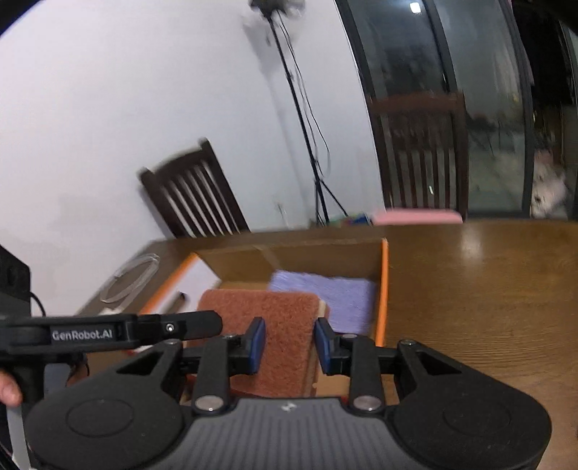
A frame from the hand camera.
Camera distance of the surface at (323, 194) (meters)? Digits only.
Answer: 1.833
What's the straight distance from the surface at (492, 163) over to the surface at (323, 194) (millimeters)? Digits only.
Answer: 1327
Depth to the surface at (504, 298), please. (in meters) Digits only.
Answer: 0.278
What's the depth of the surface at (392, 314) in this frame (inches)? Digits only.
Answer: 13.0
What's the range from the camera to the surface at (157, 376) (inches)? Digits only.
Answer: 2.5
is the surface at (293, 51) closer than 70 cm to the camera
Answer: no
